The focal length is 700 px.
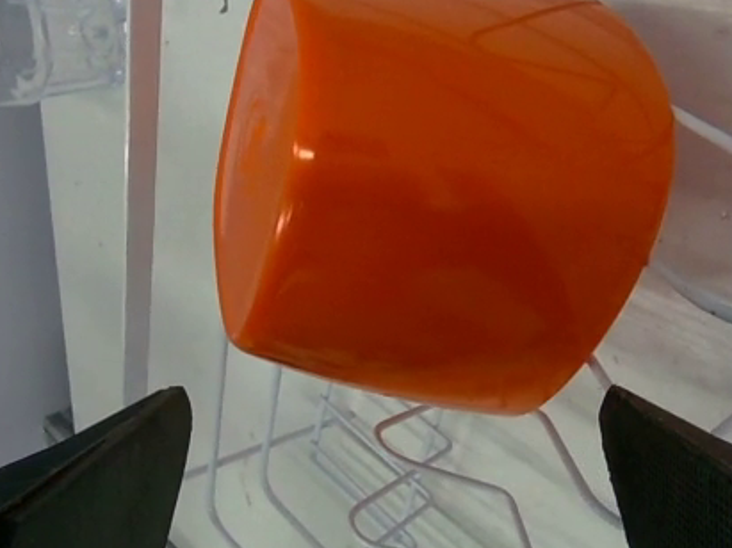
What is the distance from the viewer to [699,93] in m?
0.204

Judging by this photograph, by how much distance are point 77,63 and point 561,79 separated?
360 millimetres

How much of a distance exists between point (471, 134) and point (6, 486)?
3.73 inches

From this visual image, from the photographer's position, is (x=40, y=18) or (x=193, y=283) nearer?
(x=40, y=18)

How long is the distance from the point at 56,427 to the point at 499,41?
68.0cm

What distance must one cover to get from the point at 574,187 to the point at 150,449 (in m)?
0.094

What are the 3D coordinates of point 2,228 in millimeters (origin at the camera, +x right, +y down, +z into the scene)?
(-301, -37, 592)

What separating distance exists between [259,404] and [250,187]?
0.921 feet

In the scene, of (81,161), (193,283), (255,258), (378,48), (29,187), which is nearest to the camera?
(378,48)

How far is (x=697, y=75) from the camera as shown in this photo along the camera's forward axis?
0.203 m

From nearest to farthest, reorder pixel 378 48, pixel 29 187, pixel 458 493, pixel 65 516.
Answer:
pixel 65 516
pixel 378 48
pixel 458 493
pixel 29 187

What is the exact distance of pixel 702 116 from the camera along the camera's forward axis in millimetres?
205

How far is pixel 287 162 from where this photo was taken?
0.135 meters

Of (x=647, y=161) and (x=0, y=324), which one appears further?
(x=0, y=324)

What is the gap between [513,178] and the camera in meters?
0.136

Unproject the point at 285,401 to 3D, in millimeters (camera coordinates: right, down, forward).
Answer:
(-45, 72, 399)

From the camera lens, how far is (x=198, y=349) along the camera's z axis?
45.8cm

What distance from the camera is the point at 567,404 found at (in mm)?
263

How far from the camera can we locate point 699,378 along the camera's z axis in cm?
22.3

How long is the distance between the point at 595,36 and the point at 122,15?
0.341 m

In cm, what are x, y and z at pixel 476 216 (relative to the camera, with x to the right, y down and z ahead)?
(2.2, -1.1, 13.8)

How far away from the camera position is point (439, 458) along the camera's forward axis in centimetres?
31.9
